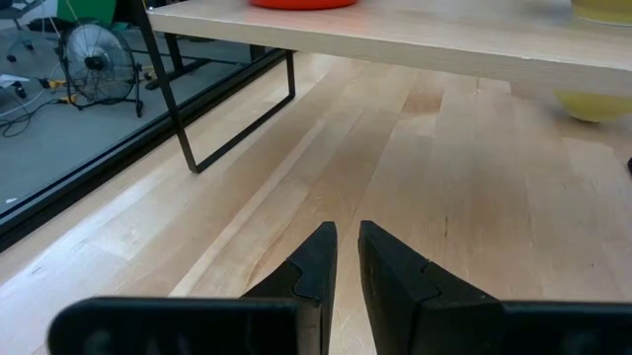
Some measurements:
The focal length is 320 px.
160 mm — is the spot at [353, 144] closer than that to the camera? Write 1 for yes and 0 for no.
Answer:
0
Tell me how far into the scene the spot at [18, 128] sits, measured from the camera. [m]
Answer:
Close to 1.821 m.
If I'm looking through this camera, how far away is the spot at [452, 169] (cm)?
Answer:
32.5 cm from the camera.
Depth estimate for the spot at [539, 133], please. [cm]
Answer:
Looks like 37.8 cm.
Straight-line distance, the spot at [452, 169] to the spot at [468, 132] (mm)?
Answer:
About 85 mm.
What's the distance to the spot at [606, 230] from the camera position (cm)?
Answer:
The spot at [606, 230] sits about 25.7 cm away.
